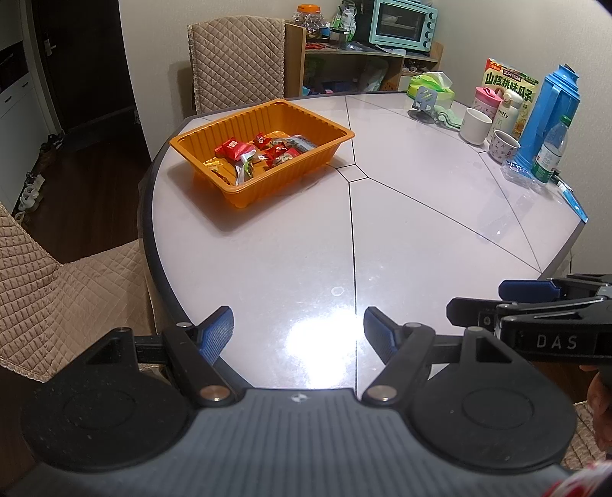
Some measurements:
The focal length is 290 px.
| range the spot at column 354, row 77 to the white cup at column 474, row 125 | 45.8 inches |
| camera range to the toaster oven at column 403, row 23 | 44.7 inches |
| the white cup at column 474, row 125 vs the spot at column 245, row 252 nearer | The spot at column 245, row 252 |
| range to the spot at column 312, row 114 | 21.2 inches |
| the spot at column 83, row 241 distance from lens | 50.5 inches |
| the spot at column 407, row 48 range from camera | 49.1 inches |
